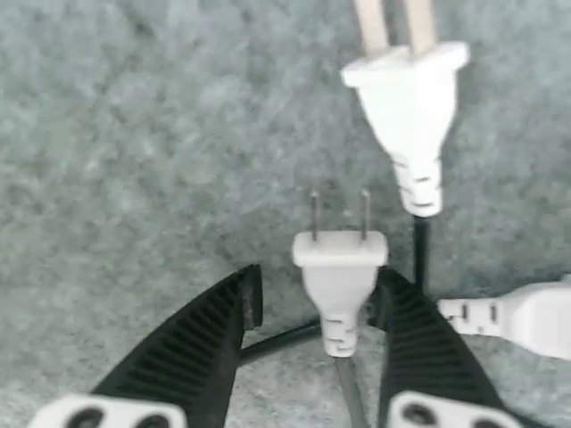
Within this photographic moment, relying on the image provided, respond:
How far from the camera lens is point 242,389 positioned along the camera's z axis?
5.54 inches

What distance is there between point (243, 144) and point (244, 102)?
1.0cm

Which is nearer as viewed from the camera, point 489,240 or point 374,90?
point 374,90

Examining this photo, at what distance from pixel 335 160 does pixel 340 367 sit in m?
0.067

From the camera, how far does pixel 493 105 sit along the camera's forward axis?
0.094 meters

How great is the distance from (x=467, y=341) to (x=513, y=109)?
0.071 m

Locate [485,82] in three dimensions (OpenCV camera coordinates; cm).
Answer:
(4.3, -3.0, 9.1)

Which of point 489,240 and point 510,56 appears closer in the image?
point 510,56

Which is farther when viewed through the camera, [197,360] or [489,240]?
[489,240]

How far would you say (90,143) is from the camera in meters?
0.105

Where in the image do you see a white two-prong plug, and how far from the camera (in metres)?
(338, 262), 0.104 metres

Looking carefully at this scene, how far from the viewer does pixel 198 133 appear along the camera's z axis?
0.102 metres

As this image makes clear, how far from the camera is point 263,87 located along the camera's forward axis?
9.6 cm

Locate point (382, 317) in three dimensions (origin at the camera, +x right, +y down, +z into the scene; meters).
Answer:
(0.023, 0.027, 0.107)

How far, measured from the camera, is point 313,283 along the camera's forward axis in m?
0.107

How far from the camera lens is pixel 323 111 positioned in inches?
3.81

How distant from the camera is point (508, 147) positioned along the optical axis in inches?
3.85

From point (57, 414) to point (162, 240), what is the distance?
5.4 cm
